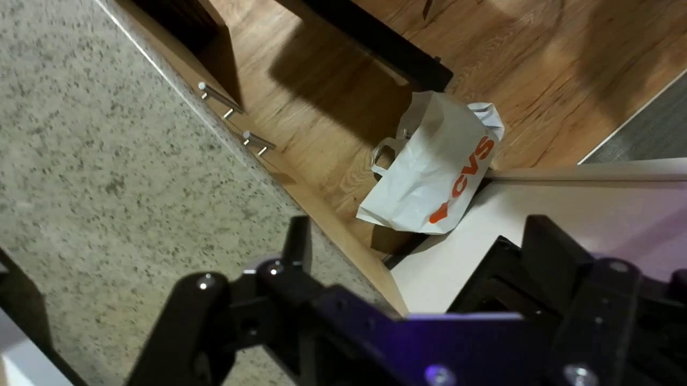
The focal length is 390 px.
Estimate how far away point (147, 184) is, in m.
0.376
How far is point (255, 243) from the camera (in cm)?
38.0
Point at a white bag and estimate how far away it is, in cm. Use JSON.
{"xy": [439, 166], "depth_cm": 91.8}
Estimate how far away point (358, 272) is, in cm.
39.3
